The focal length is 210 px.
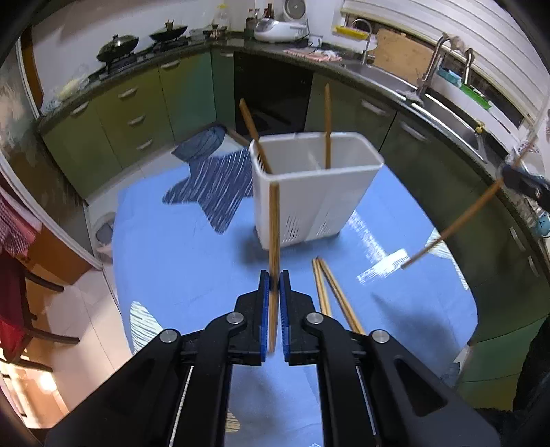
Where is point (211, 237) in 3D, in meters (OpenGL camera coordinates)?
(-0.098, -0.019, -0.327)

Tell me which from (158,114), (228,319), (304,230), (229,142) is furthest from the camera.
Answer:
(229,142)

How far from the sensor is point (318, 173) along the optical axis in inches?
7.56

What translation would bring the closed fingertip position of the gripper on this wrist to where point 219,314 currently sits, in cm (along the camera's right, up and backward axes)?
(-7.2, -8.6, -13.2)

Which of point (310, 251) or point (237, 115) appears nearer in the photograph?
point (310, 251)

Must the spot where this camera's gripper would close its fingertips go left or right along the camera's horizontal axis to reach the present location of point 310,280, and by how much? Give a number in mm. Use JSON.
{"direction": "right", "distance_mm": 55}

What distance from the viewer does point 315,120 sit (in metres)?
0.930

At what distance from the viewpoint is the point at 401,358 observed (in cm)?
5.2

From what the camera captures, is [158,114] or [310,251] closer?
[310,251]

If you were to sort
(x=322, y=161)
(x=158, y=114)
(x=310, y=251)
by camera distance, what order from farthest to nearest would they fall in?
(x=158, y=114) > (x=310, y=251) > (x=322, y=161)

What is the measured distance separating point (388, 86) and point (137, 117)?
1469 millimetres

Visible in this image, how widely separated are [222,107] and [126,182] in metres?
0.942

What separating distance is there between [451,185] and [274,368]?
822 mm

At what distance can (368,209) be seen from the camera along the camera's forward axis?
1.242 ft

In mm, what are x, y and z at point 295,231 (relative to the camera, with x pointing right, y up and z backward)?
(30, -9, -287)

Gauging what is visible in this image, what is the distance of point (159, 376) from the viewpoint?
0.046m

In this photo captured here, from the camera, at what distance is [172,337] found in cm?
6.4

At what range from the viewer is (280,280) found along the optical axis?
0.116m

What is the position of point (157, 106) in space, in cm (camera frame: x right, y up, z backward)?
(-79.5, 81.7, -113.1)

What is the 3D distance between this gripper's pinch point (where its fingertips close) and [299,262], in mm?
188

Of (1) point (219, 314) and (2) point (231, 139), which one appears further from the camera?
(2) point (231, 139)

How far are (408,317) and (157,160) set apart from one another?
1.779 m

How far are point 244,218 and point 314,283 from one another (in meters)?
0.152

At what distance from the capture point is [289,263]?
0.311 m

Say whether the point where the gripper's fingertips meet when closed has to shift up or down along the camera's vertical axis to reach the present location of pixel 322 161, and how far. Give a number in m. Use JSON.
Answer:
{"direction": "up", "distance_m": 0.115}

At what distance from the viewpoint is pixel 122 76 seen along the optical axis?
773 mm
